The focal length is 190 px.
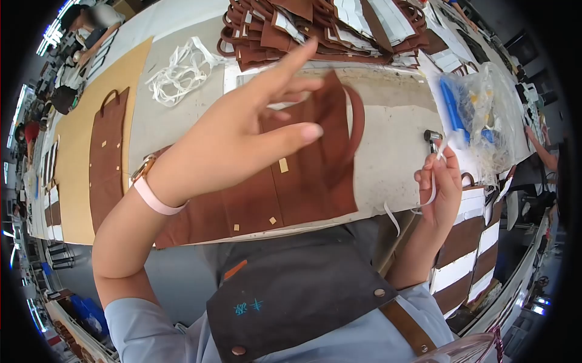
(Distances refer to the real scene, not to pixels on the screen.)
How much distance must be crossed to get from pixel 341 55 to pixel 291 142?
396mm

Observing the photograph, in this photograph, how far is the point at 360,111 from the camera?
175 millimetres

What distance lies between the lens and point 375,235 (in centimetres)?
45.0

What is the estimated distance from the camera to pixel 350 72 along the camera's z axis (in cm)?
38.4

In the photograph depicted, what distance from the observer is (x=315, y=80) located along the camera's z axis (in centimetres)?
15.5

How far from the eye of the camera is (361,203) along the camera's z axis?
0.36 metres

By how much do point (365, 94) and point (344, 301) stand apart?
1.408ft

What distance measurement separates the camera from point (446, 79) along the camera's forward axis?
344 millimetres

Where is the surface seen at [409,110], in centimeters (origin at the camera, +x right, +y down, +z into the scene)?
(32.0, -19.7, 37.9)

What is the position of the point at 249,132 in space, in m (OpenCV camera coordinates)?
(-0.024, -0.035, 0.119)

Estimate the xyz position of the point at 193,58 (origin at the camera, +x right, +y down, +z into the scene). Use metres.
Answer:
(-0.255, -0.354, 0.379)

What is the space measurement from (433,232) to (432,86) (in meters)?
0.47

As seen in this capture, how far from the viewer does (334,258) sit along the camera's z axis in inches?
9.96

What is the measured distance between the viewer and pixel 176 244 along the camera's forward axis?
0.35 m

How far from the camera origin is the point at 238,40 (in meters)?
0.34
